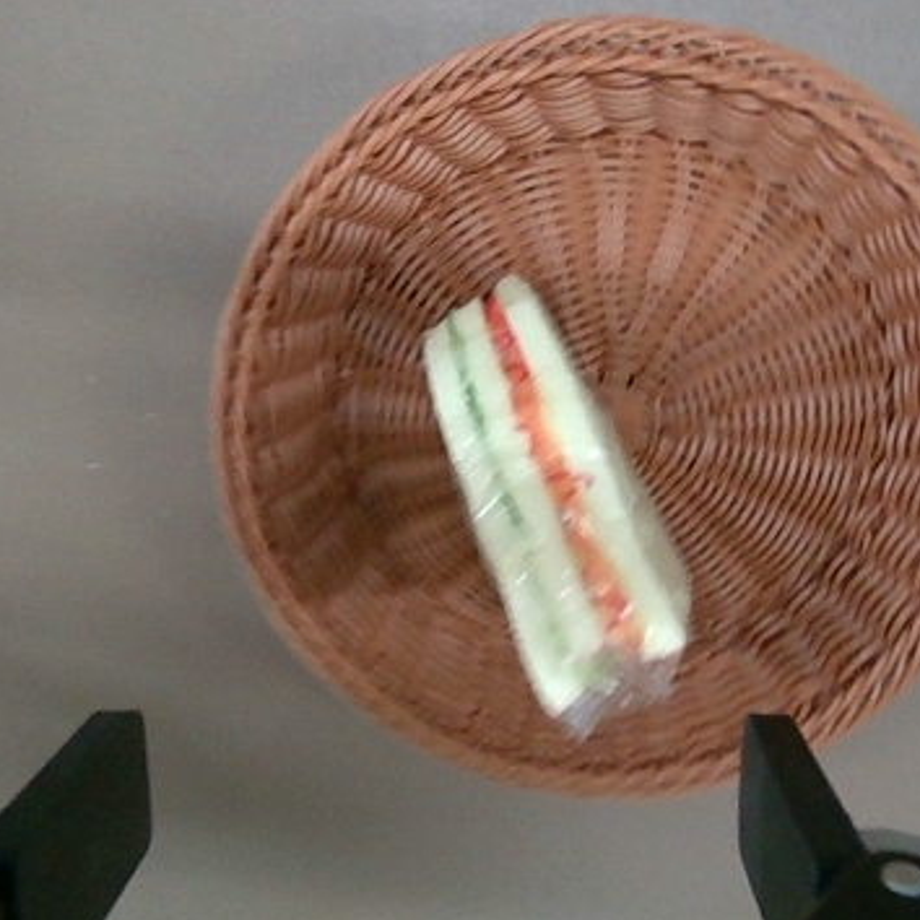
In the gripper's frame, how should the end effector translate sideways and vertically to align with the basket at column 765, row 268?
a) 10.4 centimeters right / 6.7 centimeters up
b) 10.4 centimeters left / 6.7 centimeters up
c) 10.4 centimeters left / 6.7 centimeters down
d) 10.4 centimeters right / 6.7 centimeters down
a

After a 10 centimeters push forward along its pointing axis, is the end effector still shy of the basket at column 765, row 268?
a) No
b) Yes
b

